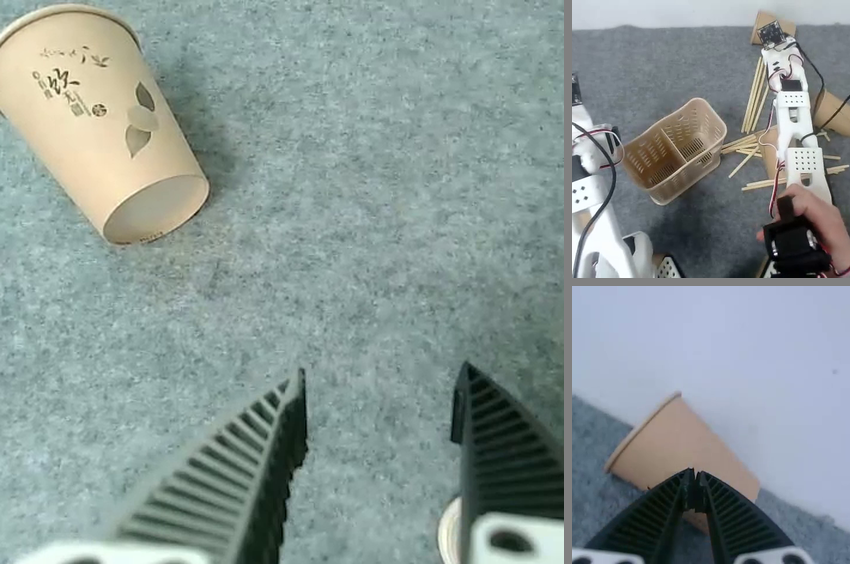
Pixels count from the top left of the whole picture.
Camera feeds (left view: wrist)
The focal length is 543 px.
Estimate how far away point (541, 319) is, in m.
0.263
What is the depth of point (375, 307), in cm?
25.9
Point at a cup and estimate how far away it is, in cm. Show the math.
Location: (94, 120)
Edges: (47, 166), (152, 77)
Apparent span = sqrt((152 - 47)**2 + (166 - 77)**2) = 138 px
Real span ~ 6.1 cm
Depth = focal length * real span / apparent span = 543 * 6.1 / 138 = 24.0 cm
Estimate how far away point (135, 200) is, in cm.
24.3
